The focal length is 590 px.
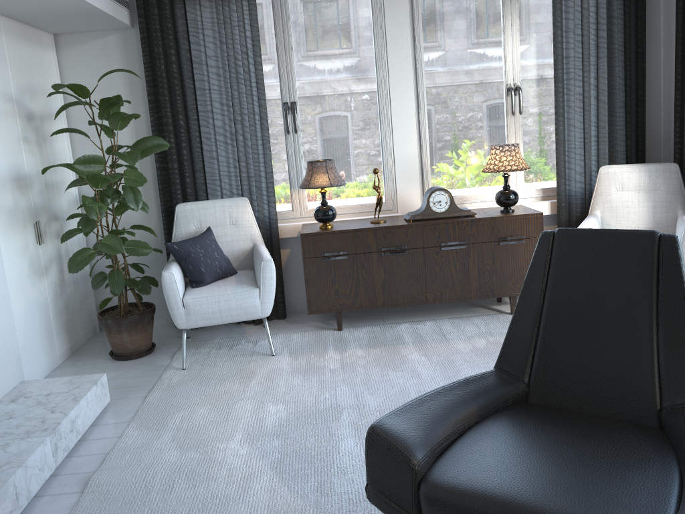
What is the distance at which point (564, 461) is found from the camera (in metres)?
1.36

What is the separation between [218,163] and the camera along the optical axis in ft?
12.0

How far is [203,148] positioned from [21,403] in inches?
69.1

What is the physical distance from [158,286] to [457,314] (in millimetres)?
1818

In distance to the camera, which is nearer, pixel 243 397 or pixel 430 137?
pixel 243 397

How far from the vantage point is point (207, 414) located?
256 cm

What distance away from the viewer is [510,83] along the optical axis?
148 inches

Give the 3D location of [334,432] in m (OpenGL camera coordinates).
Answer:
(-0.03, -0.78, -2.31)

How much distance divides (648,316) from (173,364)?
242 cm

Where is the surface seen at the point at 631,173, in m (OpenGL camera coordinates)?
(1.73, 0.36, -3.56)

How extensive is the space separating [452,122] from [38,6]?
7.90 feet

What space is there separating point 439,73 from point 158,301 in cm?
235

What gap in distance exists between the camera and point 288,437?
2303 mm

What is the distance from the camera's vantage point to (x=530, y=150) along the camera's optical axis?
3.85m

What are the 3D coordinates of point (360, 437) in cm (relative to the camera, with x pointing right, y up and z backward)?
(7, -78, -226)

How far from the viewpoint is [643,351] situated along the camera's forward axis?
1.56 metres

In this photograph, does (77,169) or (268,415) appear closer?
(268,415)

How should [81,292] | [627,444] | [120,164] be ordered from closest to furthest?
1. [627,444]
2. [120,164]
3. [81,292]

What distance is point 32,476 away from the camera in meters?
2.03

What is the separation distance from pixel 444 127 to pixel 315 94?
0.85m

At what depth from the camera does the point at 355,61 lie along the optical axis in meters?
3.72

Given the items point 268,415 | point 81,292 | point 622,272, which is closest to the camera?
point 622,272
